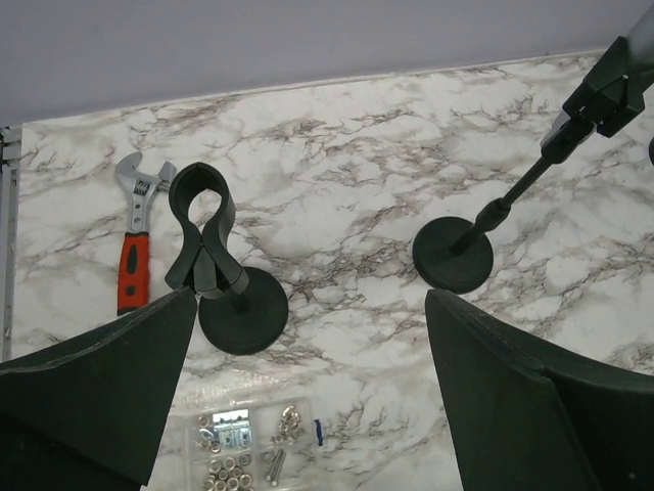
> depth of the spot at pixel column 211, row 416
Its depth is about 453 mm.
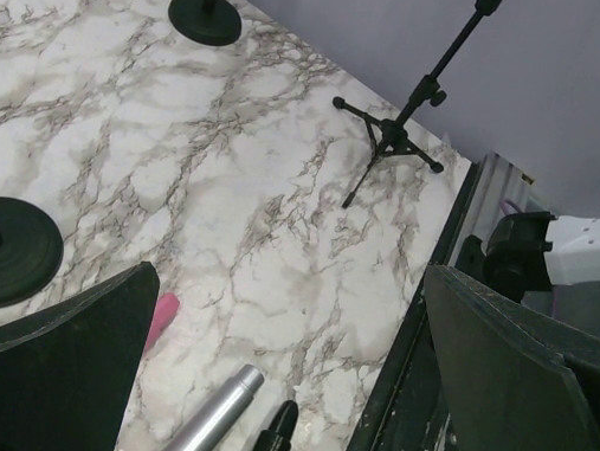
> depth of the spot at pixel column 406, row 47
Its depth is about 739 mm.
